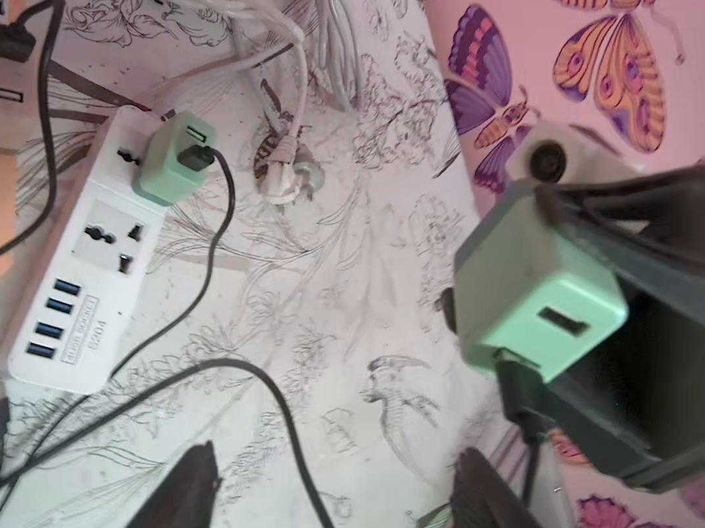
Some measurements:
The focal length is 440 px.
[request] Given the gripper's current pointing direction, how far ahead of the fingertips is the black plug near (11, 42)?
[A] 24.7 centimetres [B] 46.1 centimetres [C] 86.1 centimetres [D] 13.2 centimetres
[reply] D
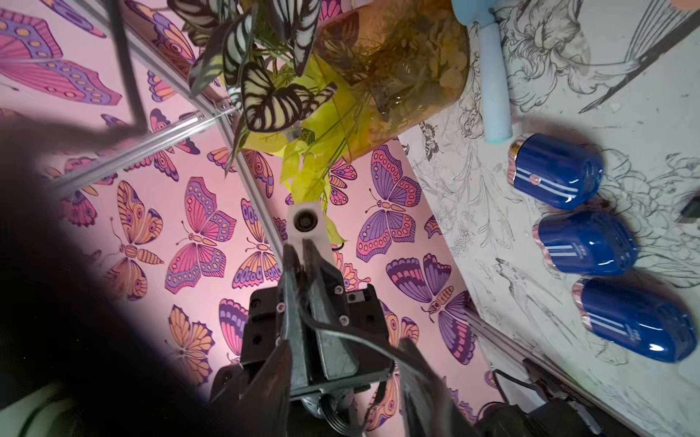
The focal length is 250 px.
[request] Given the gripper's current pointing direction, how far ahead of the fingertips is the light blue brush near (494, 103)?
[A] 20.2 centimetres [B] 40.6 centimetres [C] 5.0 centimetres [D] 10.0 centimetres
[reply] A
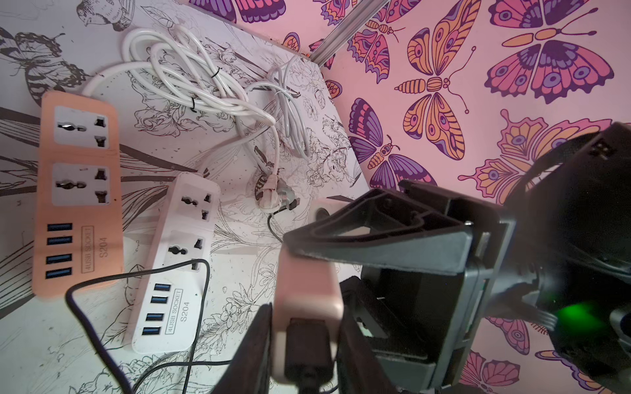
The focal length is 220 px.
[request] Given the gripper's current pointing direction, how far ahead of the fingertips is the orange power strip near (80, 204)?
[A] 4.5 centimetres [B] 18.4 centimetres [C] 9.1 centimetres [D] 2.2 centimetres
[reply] C
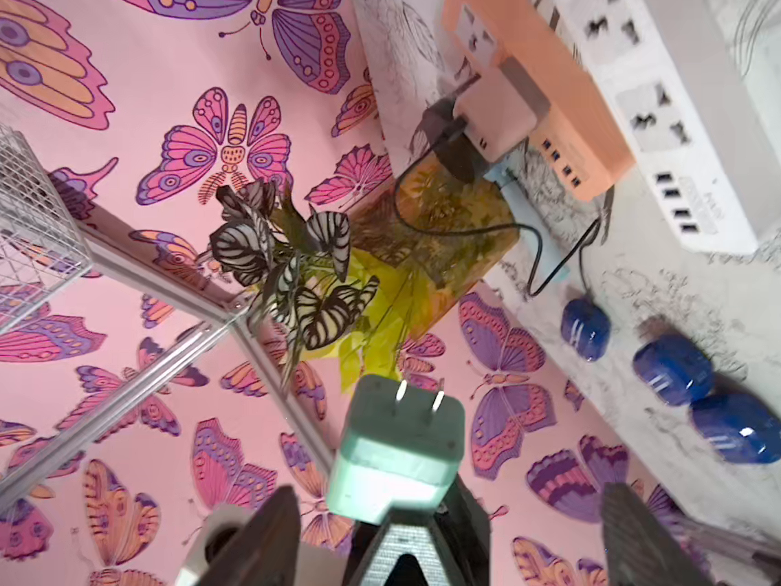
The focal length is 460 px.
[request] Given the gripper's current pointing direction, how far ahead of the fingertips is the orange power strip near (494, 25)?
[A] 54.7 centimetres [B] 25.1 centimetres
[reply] B
